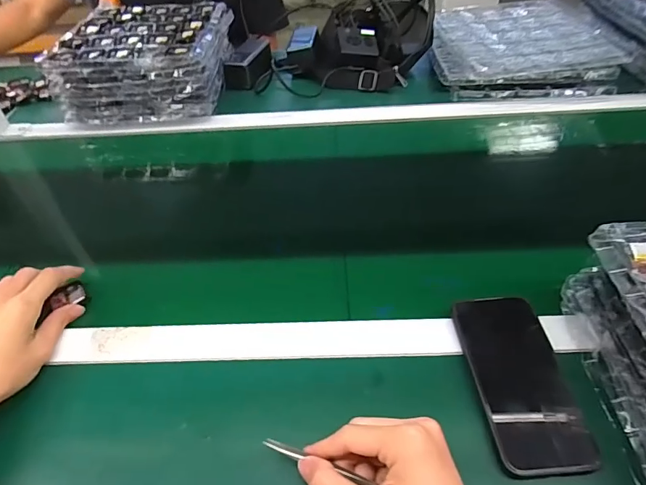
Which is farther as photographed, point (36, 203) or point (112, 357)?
point (36, 203)

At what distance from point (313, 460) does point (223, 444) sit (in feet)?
0.294

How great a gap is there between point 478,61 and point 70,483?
803 millimetres

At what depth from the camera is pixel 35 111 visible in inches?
32.02

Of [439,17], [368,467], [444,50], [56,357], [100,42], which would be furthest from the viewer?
[439,17]

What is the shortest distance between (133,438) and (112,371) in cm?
7.2

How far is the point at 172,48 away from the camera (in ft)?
2.304

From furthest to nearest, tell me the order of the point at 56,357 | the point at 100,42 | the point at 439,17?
the point at 439,17
the point at 100,42
the point at 56,357

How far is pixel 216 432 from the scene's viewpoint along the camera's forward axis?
1.164ft

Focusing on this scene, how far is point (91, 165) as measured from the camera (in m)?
0.797

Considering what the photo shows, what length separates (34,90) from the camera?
83.4 centimetres

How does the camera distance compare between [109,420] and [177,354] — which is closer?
[109,420]

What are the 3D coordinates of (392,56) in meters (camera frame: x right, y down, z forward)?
(0.143, -0.382, 0.911)

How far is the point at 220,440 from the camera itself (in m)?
0.350

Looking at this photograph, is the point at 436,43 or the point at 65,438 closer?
the point at 65,438

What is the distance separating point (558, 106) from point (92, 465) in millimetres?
860

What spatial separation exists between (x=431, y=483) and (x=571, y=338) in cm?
22.9

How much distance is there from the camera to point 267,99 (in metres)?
0.842

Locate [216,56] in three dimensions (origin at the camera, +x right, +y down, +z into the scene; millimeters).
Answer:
(-192, -331, 774)

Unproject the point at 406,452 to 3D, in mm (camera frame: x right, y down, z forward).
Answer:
(54, 136, 270)

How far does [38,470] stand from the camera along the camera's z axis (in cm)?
33.8

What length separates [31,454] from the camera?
34.6cm
